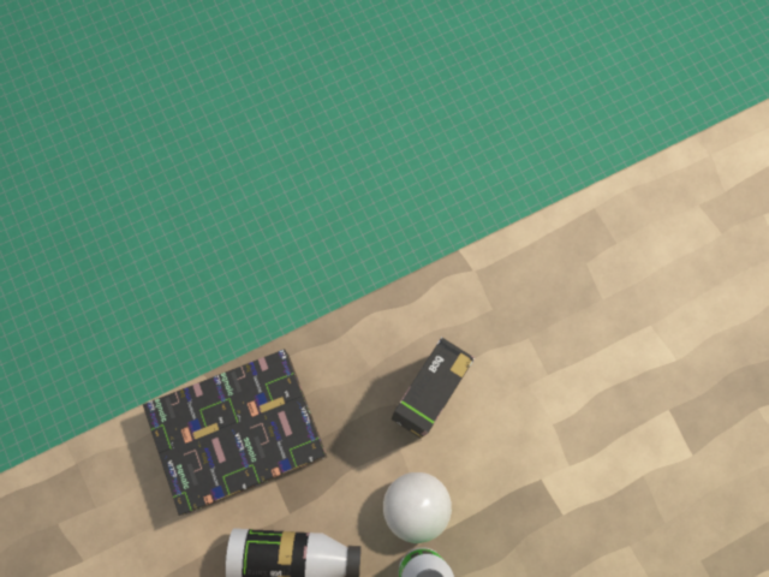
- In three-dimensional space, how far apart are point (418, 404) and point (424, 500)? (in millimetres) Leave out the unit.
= 95
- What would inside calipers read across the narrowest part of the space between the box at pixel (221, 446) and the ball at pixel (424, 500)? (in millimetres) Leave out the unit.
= 69
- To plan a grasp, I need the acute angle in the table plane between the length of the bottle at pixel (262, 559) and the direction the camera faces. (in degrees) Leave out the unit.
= 89
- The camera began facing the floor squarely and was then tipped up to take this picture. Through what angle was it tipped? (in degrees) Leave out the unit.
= 14
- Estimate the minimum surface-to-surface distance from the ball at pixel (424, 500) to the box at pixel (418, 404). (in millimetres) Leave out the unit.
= 34
